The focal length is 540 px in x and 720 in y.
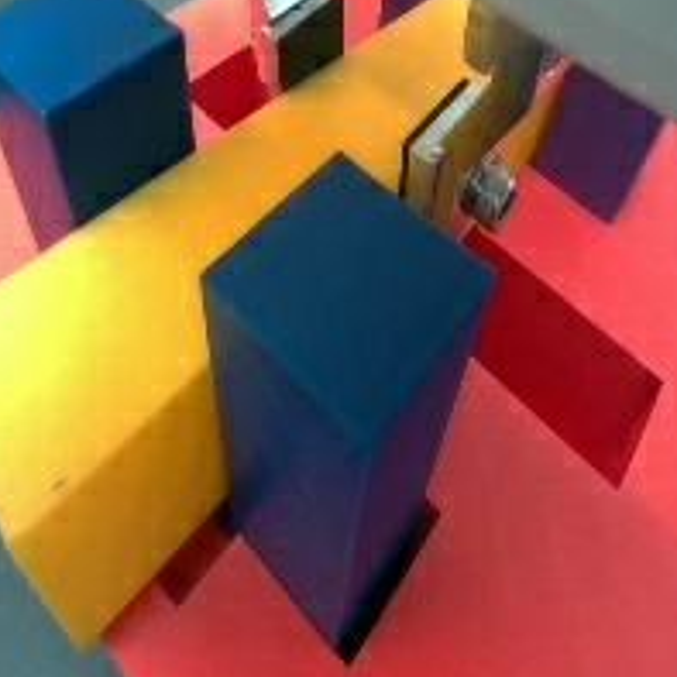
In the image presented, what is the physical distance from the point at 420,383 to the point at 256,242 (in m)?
0.028

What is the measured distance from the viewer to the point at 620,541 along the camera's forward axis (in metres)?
0.124

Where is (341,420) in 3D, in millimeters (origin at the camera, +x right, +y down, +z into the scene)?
(0, 7, 64)

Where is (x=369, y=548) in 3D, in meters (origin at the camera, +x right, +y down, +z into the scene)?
(0.005, 0.025, 0.087)

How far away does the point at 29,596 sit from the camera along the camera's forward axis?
0.512ft

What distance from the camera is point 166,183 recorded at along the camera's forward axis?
109 millimetres

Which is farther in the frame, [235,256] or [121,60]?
[121,60]

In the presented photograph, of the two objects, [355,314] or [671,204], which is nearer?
[355,314]

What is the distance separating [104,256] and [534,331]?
128 mm

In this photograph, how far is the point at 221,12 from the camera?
21.0cm

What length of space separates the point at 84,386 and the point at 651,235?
173mm

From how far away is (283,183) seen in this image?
0.112 m

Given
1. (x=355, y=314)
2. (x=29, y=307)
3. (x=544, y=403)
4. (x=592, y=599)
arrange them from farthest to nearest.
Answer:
(x=544, y=403)
(x=592, y=599)
(x=29, y=307)
(x=355, y=314)

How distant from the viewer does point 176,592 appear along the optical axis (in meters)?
0.117

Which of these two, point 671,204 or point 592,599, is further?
point 671,204

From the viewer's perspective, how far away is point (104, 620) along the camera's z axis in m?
0.098

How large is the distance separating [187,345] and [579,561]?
3.66 inches

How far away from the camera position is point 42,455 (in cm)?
7.8

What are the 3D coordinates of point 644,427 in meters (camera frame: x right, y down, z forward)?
(0.080, 0.018, 0.141)

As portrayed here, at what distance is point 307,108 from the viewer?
0.126 meters

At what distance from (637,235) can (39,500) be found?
0.177m

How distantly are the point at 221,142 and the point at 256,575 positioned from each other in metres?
0.070

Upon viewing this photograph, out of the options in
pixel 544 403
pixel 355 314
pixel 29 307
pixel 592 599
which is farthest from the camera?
pixel 544 403
